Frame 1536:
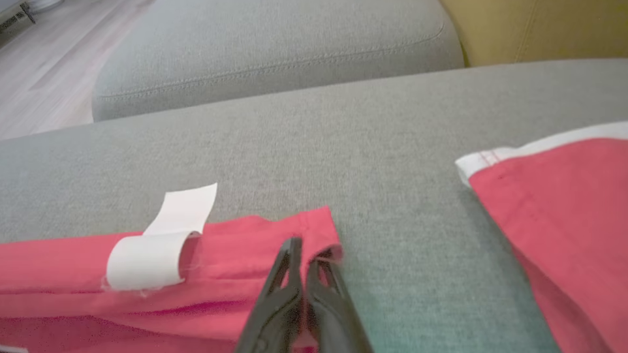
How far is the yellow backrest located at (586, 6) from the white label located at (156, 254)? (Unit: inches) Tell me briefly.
Close to 17.5 in.

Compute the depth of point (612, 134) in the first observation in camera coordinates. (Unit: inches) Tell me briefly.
Maybe 6.1 in.

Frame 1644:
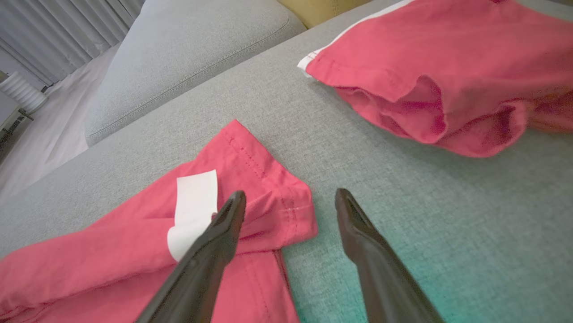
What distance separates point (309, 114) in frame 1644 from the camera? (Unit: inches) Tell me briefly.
Looks like 7.0 in.

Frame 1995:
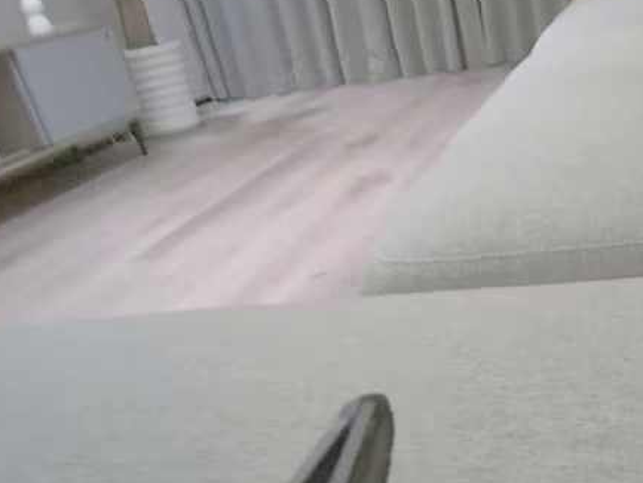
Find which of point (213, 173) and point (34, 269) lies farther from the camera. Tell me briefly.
It's point (213, 173).

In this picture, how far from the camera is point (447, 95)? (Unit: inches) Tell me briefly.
Its depth is about 124.6 in.

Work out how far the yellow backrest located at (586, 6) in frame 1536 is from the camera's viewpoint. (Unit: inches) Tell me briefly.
Roughly 13.4 in.

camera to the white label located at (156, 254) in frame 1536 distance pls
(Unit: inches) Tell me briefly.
Looks like 5.1 in.

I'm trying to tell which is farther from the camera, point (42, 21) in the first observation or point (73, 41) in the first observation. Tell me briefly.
Point (42, 21) in the first observation, it's more distant.

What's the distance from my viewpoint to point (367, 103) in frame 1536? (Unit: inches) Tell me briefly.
Depth: 10.5 in.

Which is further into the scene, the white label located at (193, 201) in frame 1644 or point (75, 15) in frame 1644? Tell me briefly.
I think point (75, 15) in frame 1644.

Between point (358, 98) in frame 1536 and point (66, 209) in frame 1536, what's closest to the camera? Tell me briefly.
Point (66, 209) in frame 1536, I think.

